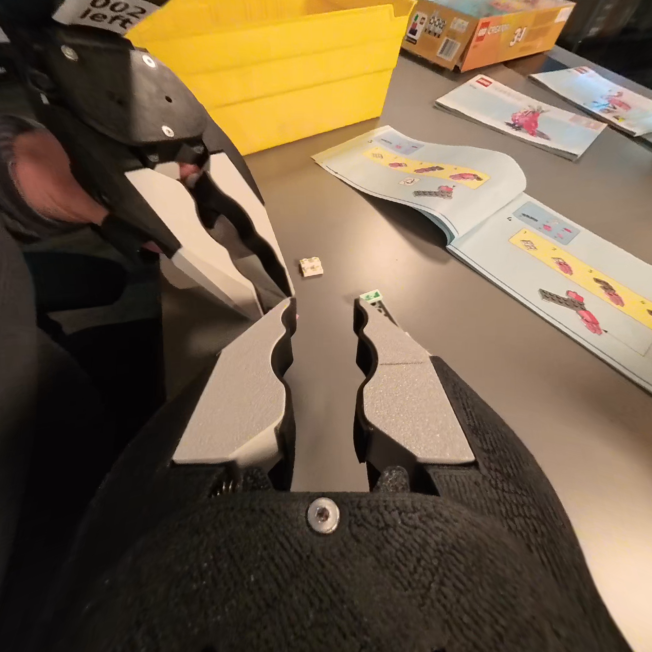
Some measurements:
the open instruction booklet at (494, 211) distance to camera: 26 centimetres
the cardboard box at (487, 32) depth estimate: 41 centimetres
the yellow bin at (282, 77) observed depth: 26 centimetres
extra depth of the spot at pixel (550, 23) over the spot at pixel (334, 139): 14 centimetres
camera range to the spot at pixel (478, 445): 7 centimetres
